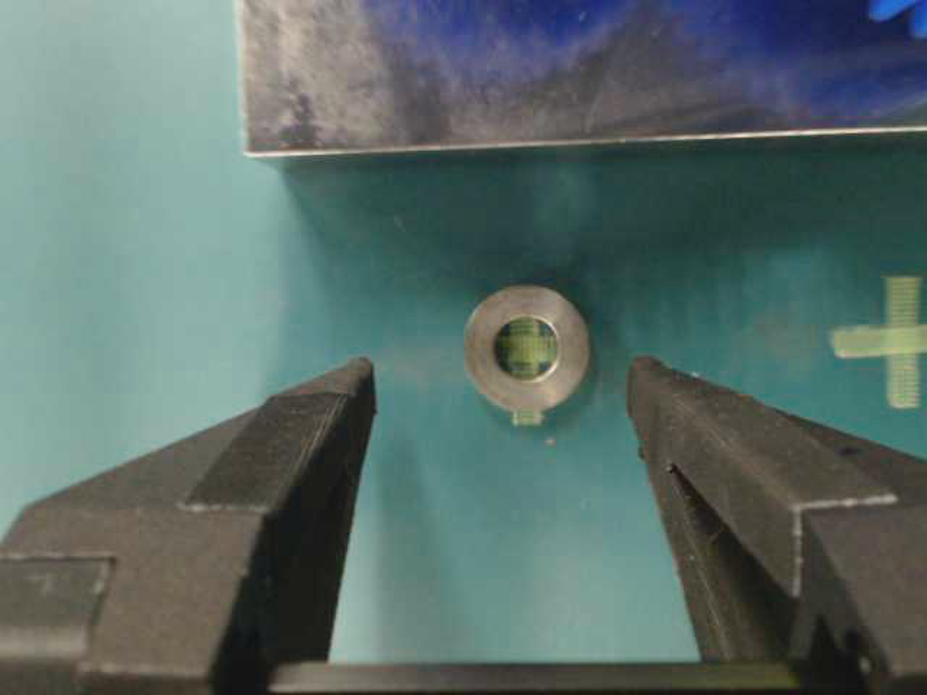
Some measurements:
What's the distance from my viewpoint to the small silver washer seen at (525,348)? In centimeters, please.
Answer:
The depth is 17.8 cm.
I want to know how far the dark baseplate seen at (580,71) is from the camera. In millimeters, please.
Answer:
Maybe 151 mm.
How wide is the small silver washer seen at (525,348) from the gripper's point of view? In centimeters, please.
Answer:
I'd say 2.3 cm.
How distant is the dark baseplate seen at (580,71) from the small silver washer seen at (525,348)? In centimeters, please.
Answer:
That's roughly 5.2 cm.
